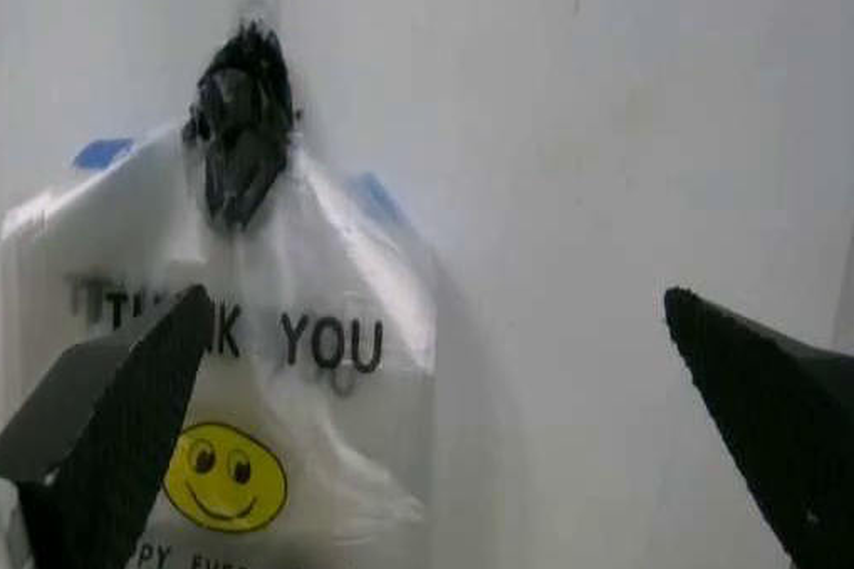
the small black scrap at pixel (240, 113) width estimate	3 in
